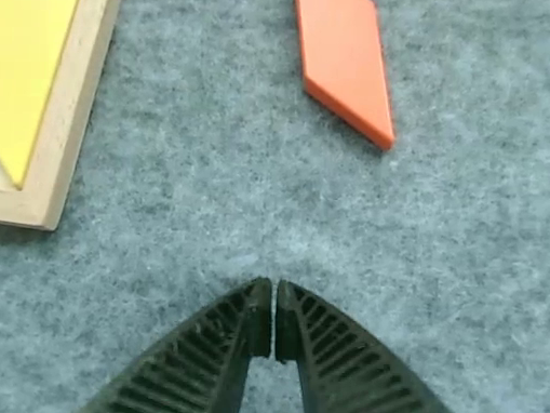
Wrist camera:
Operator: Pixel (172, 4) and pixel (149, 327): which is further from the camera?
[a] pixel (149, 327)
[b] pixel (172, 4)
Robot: b
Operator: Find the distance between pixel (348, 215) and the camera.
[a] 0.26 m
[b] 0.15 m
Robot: b
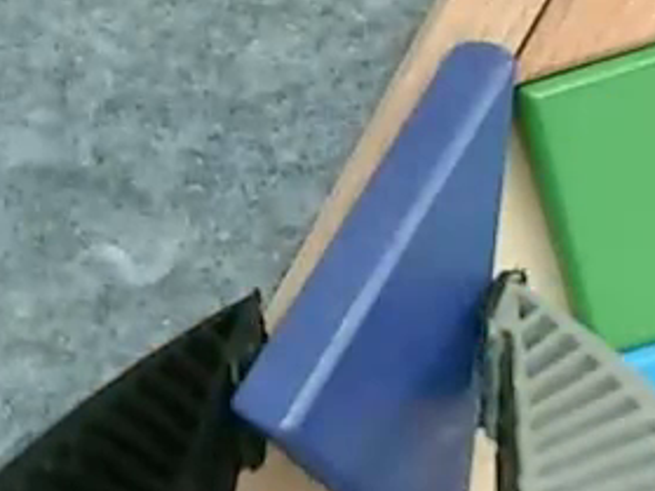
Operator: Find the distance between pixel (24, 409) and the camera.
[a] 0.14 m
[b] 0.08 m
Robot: a
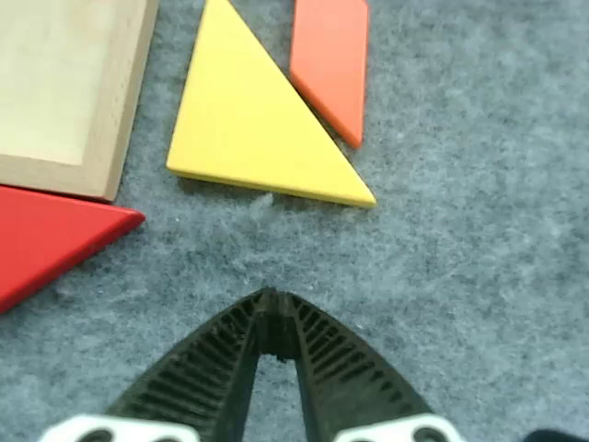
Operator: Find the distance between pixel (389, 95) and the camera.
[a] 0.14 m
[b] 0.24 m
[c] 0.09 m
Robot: a
